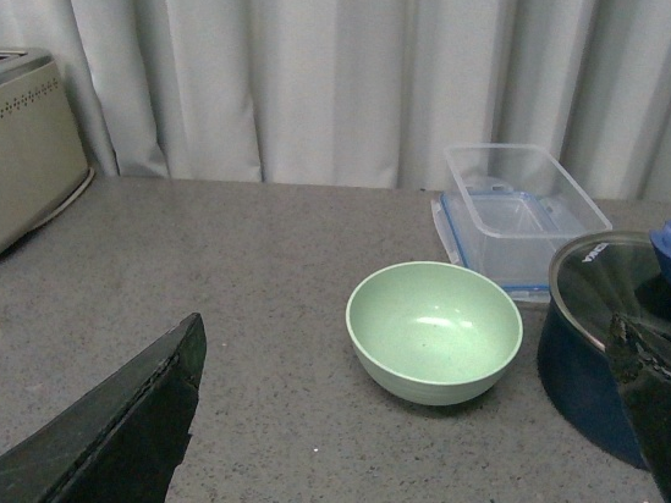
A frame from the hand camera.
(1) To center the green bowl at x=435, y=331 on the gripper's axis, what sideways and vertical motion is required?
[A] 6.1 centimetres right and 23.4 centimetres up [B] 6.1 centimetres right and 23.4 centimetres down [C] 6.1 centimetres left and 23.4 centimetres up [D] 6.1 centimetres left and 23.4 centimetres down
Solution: B
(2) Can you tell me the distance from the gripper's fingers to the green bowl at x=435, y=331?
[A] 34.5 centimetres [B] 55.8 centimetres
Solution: A
